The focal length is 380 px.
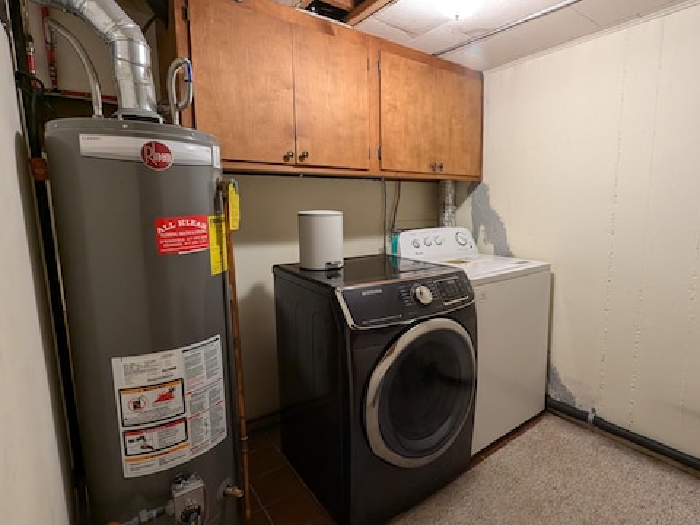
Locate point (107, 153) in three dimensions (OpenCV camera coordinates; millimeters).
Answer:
(-571, -260, 995)

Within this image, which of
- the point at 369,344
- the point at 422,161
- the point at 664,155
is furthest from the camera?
the point at 422,161

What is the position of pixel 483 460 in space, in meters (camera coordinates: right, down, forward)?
(0.67, 0.98, 1.81)

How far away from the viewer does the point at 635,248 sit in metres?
1.72

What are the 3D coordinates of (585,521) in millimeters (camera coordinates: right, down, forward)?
(938, 1028, 1402)

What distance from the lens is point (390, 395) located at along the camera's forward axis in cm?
139

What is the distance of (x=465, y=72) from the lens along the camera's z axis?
7.45 feet

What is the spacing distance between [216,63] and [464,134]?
4.76ft

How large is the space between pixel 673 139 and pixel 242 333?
227 cm

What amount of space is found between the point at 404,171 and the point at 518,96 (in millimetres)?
853

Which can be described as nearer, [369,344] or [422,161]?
[369,344]

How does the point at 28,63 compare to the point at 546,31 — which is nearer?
the point at 28,63

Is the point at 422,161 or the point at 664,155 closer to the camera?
the point at 664,155

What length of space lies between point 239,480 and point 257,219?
1.19 meters

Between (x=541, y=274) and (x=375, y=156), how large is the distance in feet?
3.61

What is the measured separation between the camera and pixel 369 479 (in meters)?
1.39

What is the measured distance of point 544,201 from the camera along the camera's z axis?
2090 mm

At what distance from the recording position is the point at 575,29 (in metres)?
1.74

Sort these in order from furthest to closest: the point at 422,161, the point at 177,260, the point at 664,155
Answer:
the point at 422,161 → the point at 664,155 → the point at 177,260

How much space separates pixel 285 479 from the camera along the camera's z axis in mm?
1786

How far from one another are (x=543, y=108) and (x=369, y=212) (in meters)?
1.18

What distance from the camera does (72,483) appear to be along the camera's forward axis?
1.22 m

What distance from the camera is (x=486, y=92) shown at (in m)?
2.35
